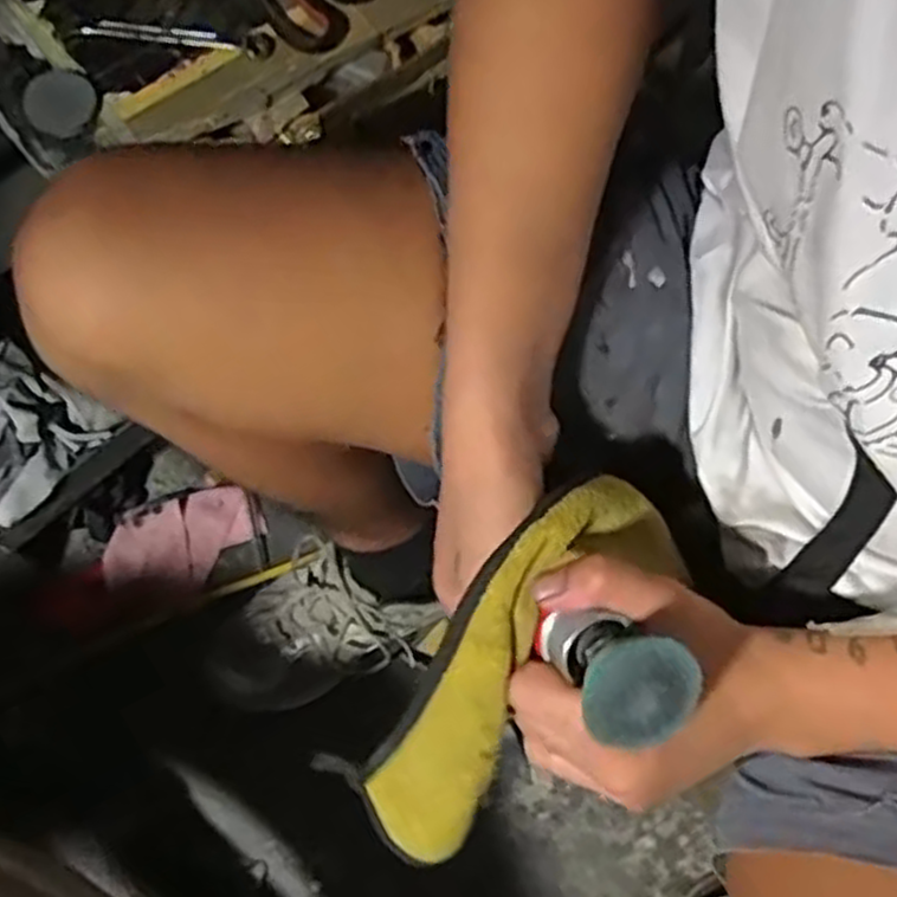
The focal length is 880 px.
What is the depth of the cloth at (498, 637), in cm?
41.9
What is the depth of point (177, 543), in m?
0.830
